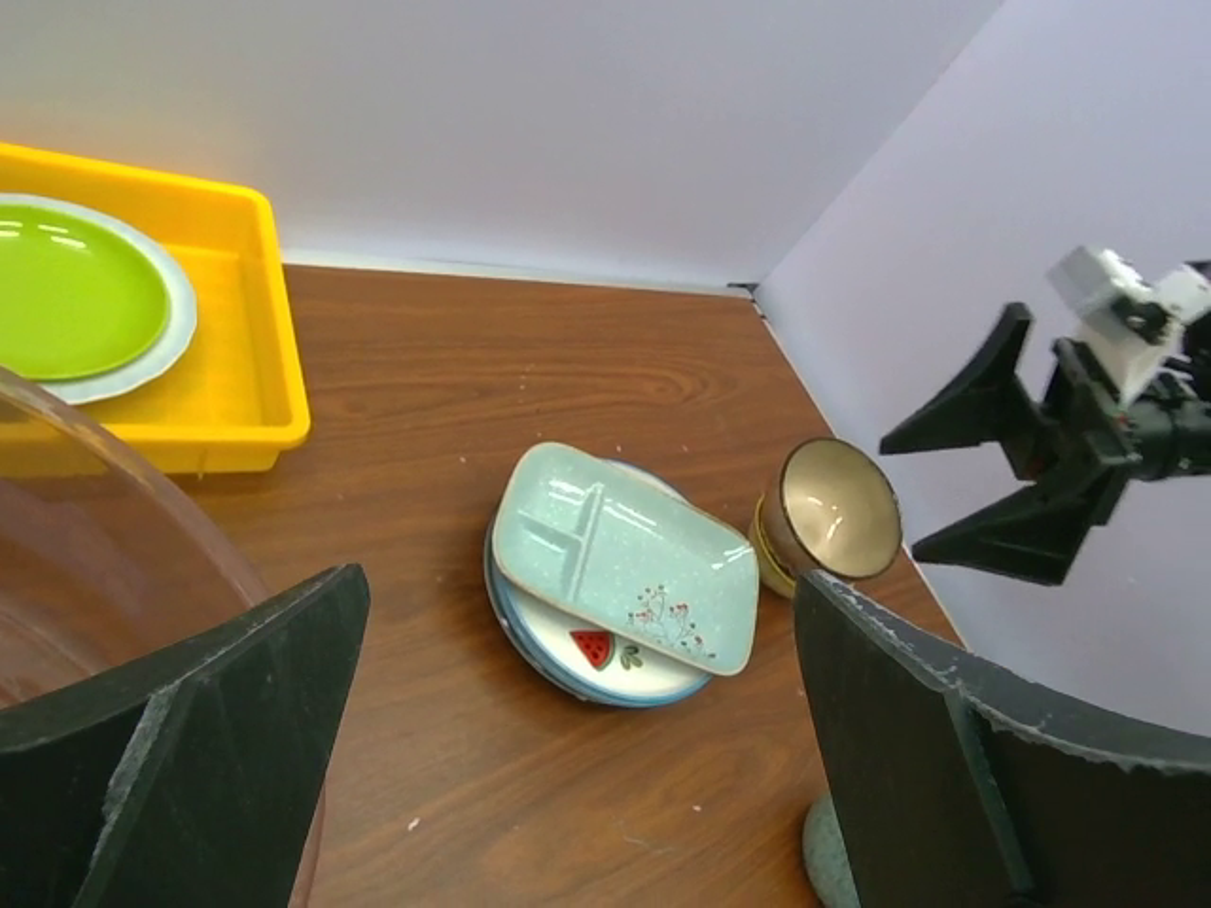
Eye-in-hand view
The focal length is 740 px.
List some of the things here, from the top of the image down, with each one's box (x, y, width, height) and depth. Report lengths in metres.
- yellow plastic bin: [0, 144, 310, 331]; 0.544 m
- white plate: [0, 193, 197, 212]; 0.512 m
- green plate: [0, 202, 170, 178]; 0.493 m
- clear plastic bowl: [0, 369, 324, 539]; 0.370 m
- brown bowl: [755, 437, 148, 144]; 0.683 m
- light blue divided plate: [492, 443, 267, 232]; 0.574 m
- brown bowl: [747, 496, 48, 102]; 0.675 m
- white plate: [484, 545, 106, 157]; 0.513 m

